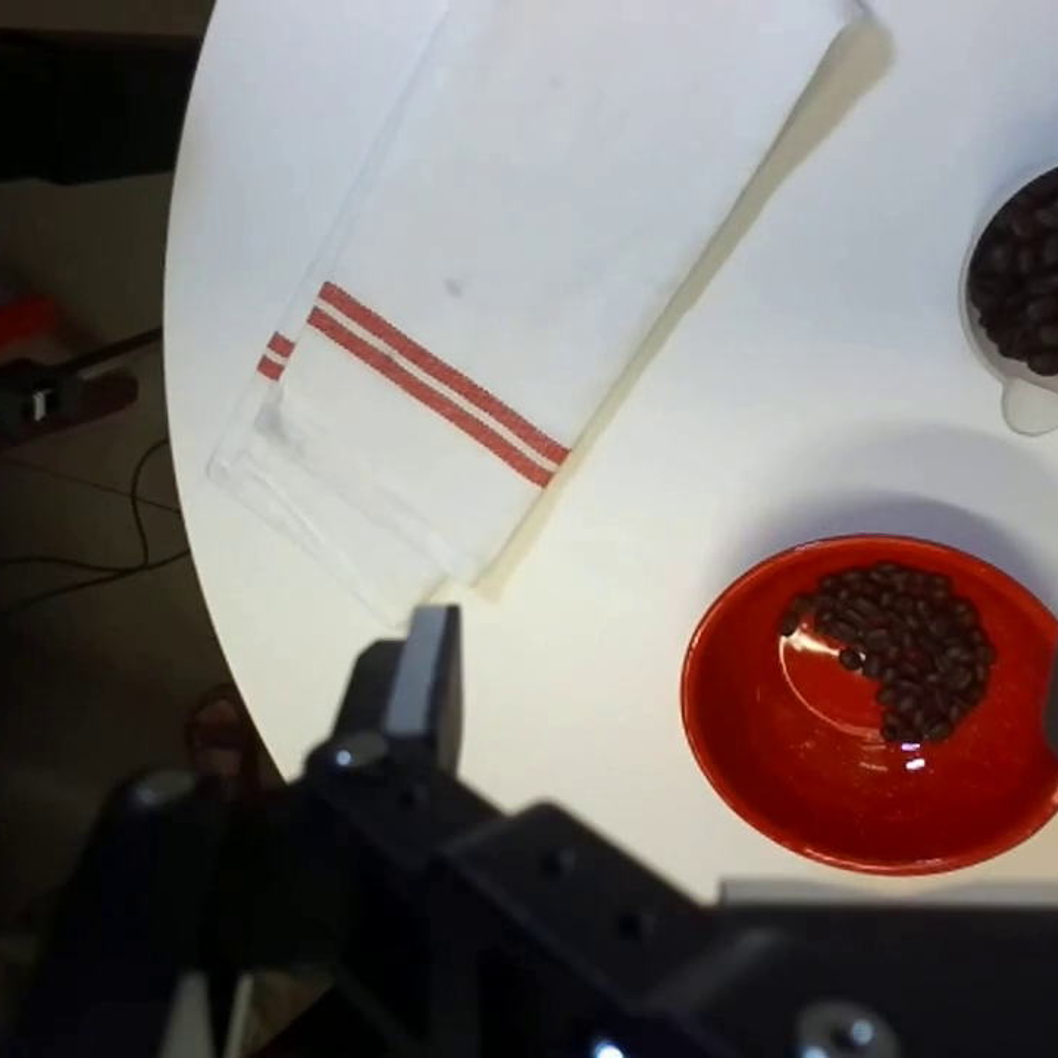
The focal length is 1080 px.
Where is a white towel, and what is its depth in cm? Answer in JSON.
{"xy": [578, 137], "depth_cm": 45.1}
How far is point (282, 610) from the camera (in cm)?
61.9
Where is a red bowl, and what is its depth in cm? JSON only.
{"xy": [877, 805], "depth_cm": 50.7}
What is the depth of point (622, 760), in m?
0.581
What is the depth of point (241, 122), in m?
0.505
